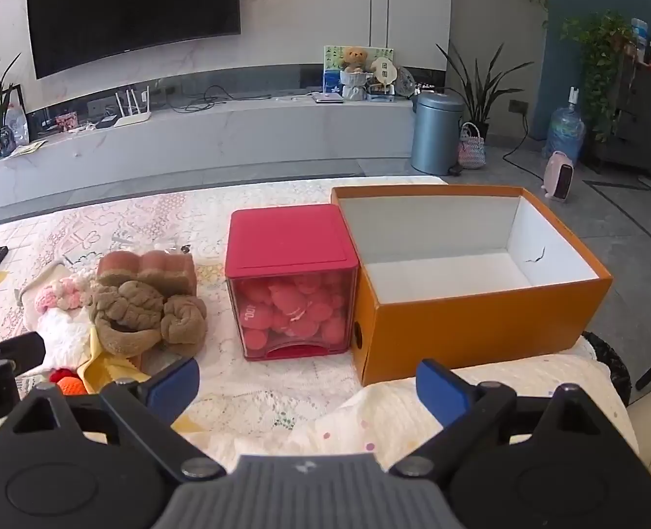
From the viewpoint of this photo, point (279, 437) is 298 mm away.
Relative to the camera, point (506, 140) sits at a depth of 2202 mm.
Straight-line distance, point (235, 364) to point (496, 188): 414 mm.
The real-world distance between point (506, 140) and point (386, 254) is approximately 2224 mm.
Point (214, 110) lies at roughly 1663 mm from the camera.
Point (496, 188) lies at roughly 474 mm from the camera.
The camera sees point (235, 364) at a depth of 366 mm.
